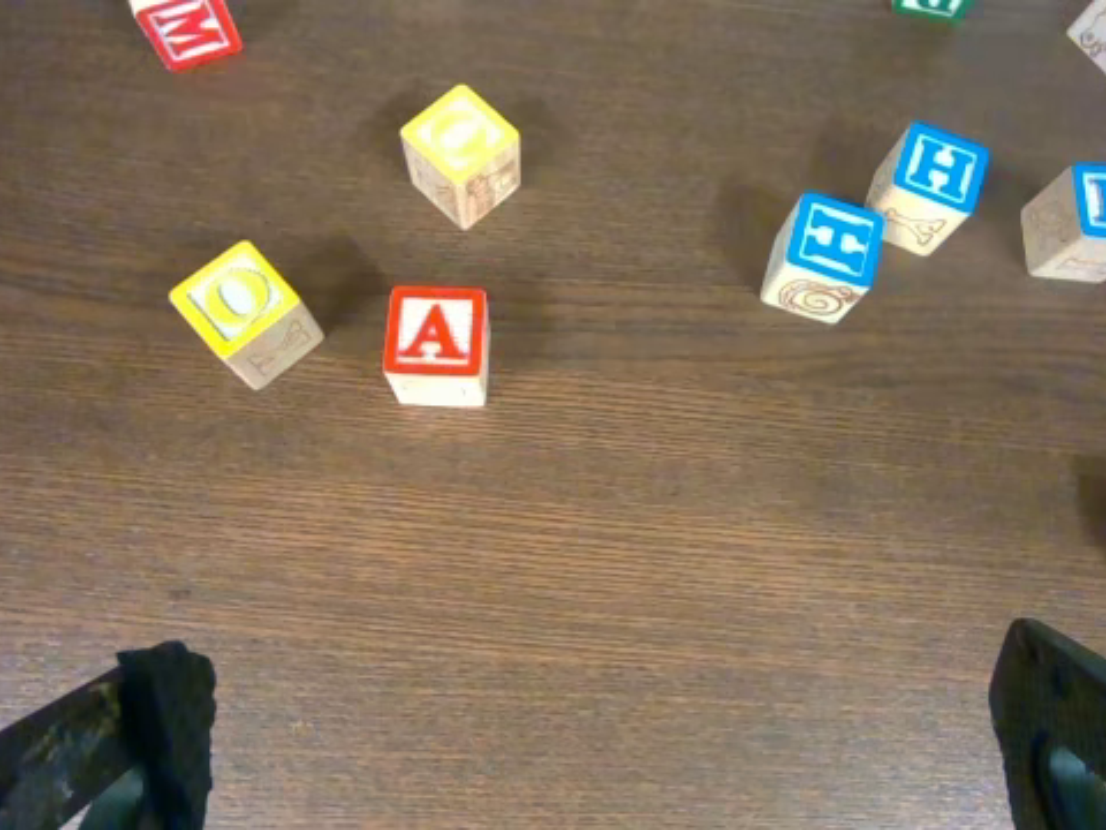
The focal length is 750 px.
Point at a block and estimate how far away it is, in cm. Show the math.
Position in the image: (238, 303)
Endpoints: (205, 265), (290, 366)
Size in the image = √((290 − 205)² + (366 − 265)²) = 132 px
Physical size ≈ 4.1 cm
Distance = focal length × physical size / size in the image = 750 × 4.1 / 132 = 23.3 cm
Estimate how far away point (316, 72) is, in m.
0.300
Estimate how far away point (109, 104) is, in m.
0.290
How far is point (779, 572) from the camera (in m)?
0.250
